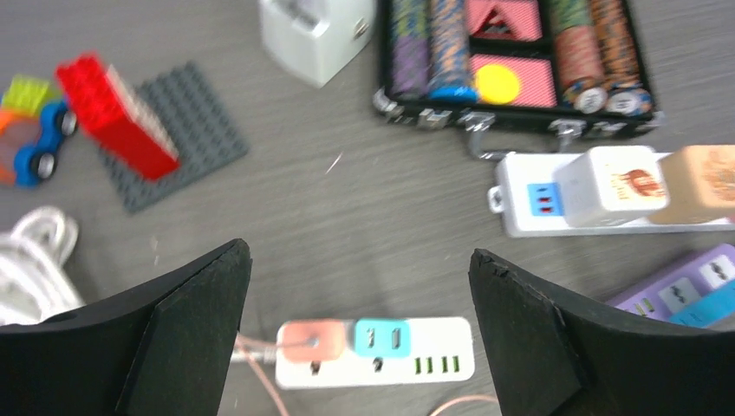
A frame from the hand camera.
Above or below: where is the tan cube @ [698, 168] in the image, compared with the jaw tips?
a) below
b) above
b) above
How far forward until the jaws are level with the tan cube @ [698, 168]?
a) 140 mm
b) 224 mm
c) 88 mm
a) 140 mm
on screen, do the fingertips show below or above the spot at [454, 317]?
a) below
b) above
b) above
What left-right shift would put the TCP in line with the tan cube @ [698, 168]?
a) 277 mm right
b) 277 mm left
a) 277 mm right
